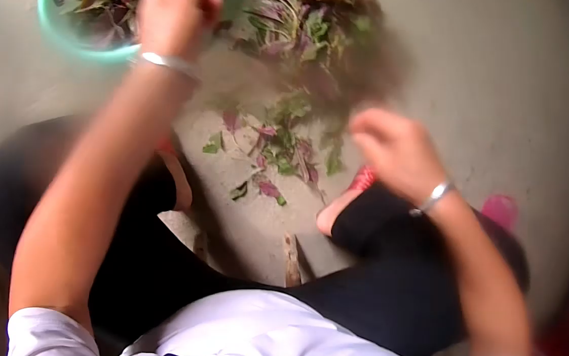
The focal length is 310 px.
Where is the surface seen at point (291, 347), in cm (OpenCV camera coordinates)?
(0.4, 12.9, 21.4)

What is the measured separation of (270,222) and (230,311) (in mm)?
403

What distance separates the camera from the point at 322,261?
730 millimetres

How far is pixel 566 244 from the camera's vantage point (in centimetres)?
87.9

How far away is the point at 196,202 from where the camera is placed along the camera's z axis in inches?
25.05

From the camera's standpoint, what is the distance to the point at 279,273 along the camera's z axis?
71.4 cm

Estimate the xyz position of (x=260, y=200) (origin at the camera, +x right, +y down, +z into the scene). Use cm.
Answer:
(-5.1, 4.9, 66.6)

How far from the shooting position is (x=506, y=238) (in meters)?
0.83

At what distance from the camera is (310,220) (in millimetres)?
703

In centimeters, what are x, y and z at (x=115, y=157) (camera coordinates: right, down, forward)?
(-10.8, -1.6, 18.0)

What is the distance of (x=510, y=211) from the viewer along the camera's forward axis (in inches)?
32.04

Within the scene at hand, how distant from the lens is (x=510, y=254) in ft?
2.68

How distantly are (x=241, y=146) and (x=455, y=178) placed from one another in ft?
1.85

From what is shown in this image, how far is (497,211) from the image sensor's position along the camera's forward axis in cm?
80.1
